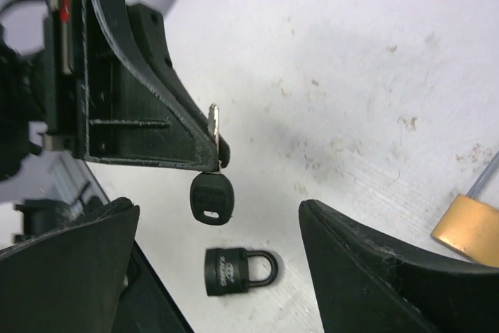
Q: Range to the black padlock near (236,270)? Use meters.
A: 0.350 meters
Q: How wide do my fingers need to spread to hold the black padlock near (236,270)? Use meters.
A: 0.050 meters
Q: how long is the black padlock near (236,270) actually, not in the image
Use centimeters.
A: 8.9 centimeters
